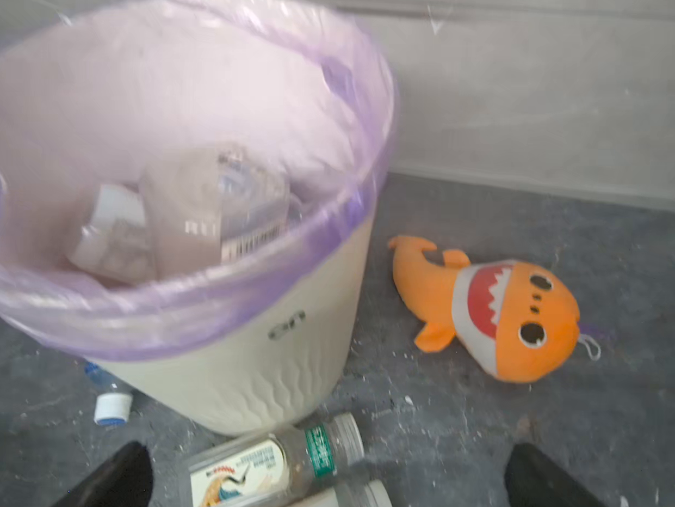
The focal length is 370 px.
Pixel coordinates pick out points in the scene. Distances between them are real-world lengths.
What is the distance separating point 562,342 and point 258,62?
1.197 feet

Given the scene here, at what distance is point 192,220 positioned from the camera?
0.856ft

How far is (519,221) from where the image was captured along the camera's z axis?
21.41 inches

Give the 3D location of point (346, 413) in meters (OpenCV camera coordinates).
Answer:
(0.008, 0.147, 0.361)

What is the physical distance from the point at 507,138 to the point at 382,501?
485 millimetres

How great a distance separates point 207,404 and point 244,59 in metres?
0.260

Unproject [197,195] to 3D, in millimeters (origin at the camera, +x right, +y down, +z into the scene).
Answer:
(-102, -40, 263)

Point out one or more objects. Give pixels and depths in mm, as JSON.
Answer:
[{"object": "bird label", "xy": [267, 471], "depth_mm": 312}, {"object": "orange plush shark", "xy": [493, 312], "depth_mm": 363}]

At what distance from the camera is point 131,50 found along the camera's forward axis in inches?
11.40

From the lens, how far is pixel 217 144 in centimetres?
36.6

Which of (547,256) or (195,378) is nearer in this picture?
(195,378)

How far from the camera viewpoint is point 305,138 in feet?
1.120

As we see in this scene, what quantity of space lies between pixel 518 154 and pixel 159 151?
507 millimetres

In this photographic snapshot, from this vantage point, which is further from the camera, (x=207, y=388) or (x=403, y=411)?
(x=403, y=411)

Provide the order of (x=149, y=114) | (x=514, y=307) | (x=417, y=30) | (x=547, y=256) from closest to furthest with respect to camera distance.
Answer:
(x=149, y=114)
(x=514, y=307)
(x=417, y=30)
(x=547, y=256)

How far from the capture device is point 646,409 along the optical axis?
39.7 centimetres

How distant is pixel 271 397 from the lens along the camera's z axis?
27.9cm

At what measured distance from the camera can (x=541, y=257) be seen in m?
0.507
